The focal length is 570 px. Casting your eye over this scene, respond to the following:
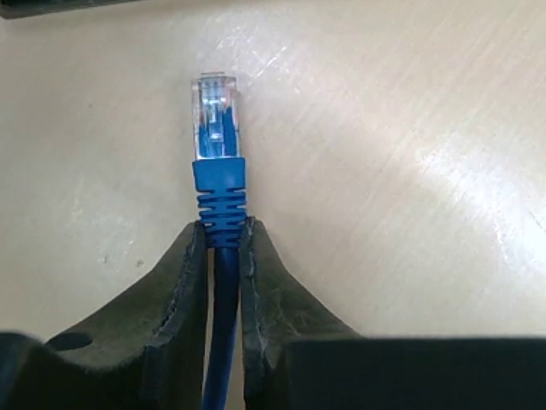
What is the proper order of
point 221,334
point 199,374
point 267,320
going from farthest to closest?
point 221,334, point 199,374, point 267,320

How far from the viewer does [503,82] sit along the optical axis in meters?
0.157

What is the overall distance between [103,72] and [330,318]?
0.103 m

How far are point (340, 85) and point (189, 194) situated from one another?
0.051m

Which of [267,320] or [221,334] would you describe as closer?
[267,320]

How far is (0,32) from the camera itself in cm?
15.5

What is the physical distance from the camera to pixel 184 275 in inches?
4.20

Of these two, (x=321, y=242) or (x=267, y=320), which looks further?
(x=321, y=242)

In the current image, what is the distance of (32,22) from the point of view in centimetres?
15.5

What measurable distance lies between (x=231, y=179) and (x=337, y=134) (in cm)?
3.4

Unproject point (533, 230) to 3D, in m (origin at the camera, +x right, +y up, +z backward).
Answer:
(0.071, -0.007, -0.159)

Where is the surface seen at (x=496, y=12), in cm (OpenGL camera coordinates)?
(6.2, 5.3, -15.6)

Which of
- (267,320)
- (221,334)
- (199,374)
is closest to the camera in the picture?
(267,320)

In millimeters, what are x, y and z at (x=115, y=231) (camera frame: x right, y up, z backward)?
(-44, -7, -158)

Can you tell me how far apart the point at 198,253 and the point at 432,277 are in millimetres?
69

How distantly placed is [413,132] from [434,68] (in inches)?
0.74

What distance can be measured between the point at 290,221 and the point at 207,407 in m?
0.053

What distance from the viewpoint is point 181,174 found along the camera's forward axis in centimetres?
15.7

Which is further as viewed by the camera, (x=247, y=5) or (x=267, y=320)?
(x=247, y=5)

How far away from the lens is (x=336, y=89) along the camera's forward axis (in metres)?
0.156

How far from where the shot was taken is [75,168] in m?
0.157

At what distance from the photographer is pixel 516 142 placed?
0.516 feet

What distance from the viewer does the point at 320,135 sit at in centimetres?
15.7
